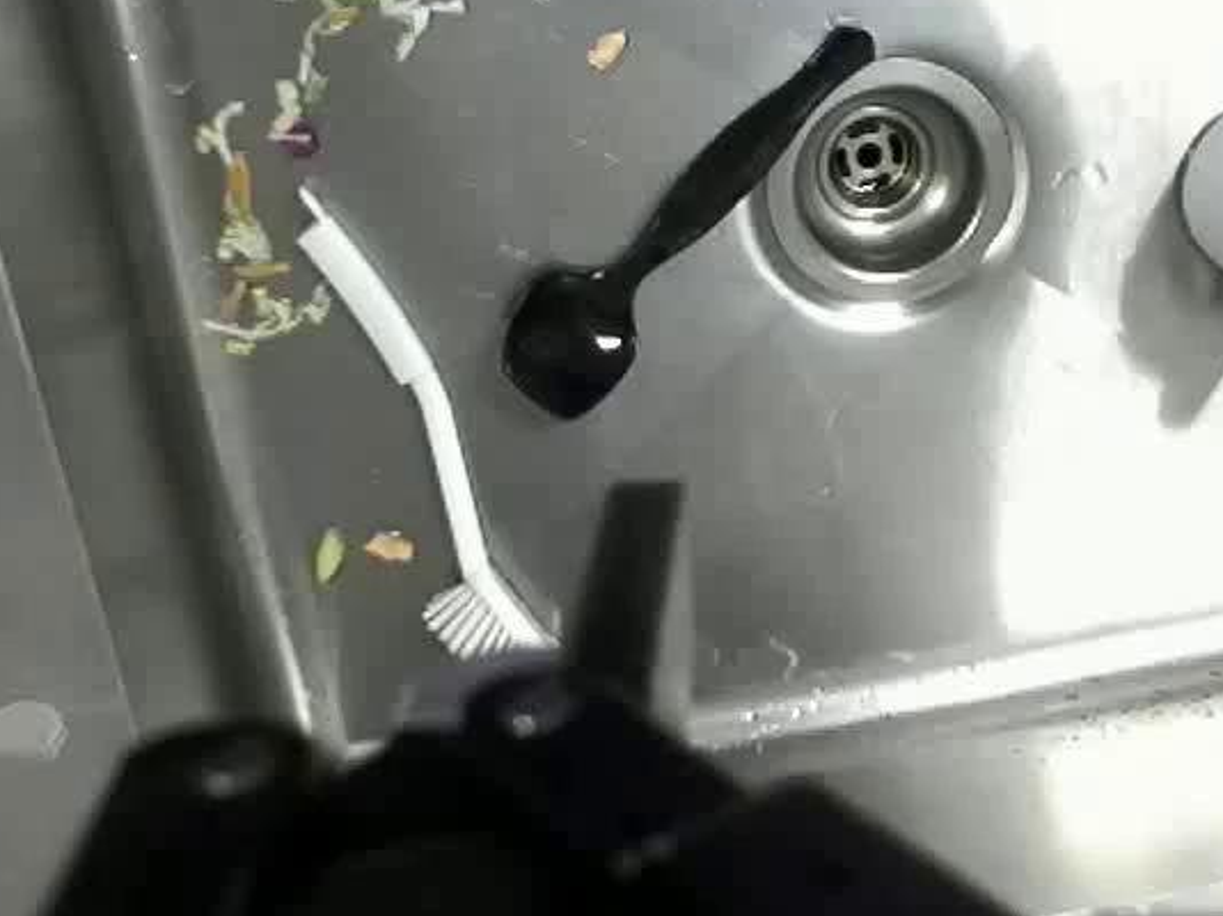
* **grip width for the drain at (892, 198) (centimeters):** 11.9
